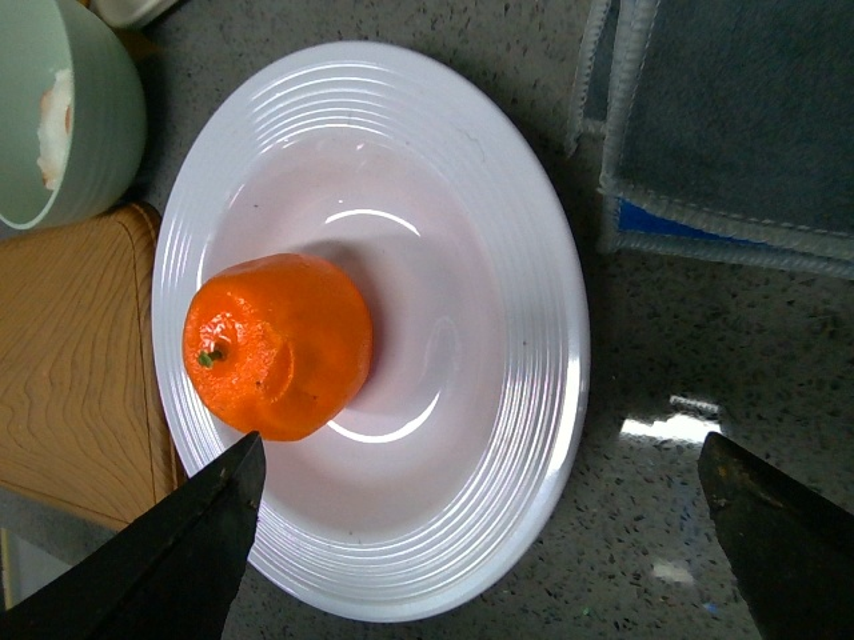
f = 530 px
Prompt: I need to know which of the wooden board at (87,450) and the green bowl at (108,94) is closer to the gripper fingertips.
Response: The green bowl.

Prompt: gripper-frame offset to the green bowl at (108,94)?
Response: Left: 173 millimeters, then up: 38 millimeters, then forward: 218 millimeters.

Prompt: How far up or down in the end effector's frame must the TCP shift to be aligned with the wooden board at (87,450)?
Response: Down: 182 millimeters.

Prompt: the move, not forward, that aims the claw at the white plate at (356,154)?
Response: Left: 35 millimeters, then up: 25 millimeters.

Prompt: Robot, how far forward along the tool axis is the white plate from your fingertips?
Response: 133 millimeters.

